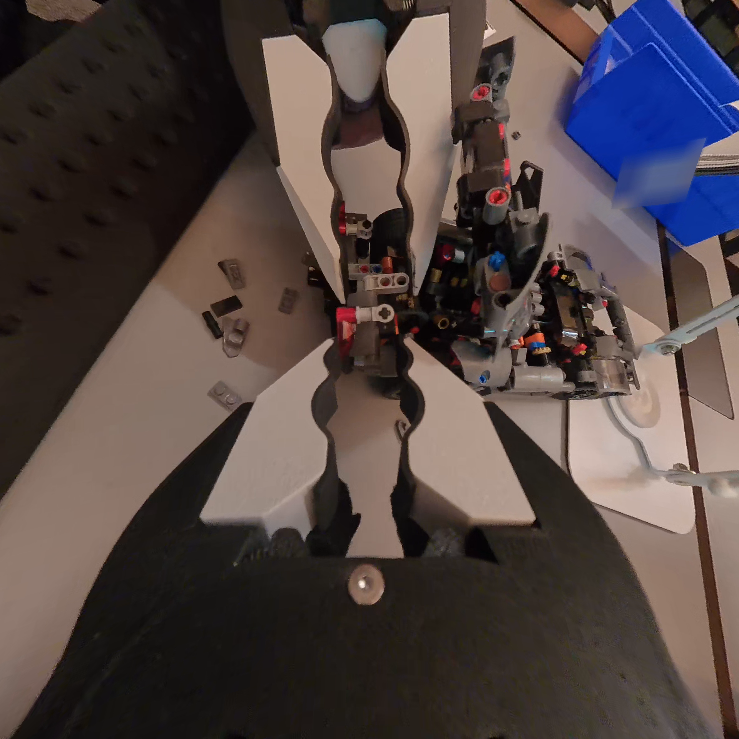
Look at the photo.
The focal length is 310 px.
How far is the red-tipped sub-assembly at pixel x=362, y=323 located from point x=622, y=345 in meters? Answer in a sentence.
The 3D distance between the red-tipped sub-assembly at pixel x=362, y=323 and point x=622, y=345 comes to 0.230 meters.

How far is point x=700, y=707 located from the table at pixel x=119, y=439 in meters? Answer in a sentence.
The 3D distance between point x=700, y=707 and the table at pixel x=119, y=439 comes to 0.452 meters.

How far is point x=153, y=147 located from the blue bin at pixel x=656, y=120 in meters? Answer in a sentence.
The 3D distance between point x=153, y=147 and the blue bin at pixel x=656, y=120 comes to 0.533 meters.

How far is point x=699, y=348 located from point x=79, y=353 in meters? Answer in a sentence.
The 3D distance between point x=699, y=348 and point x=79, y=353 comes to 0.620 meters.

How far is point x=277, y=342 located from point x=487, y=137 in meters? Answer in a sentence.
The 3D distance between point x=277, y=342 and point x=487, y=137 comes to 0.146 meters.

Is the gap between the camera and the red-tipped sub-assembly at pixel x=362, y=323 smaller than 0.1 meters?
no

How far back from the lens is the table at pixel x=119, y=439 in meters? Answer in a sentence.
From the viewpoint of this photo, the table at pixel x=119, y=439 is 0.150 meters away.

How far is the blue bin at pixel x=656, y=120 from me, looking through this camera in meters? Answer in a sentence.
The blue bin at pixel x=656, y=120 appears at a camera distance of 0.371 meters.

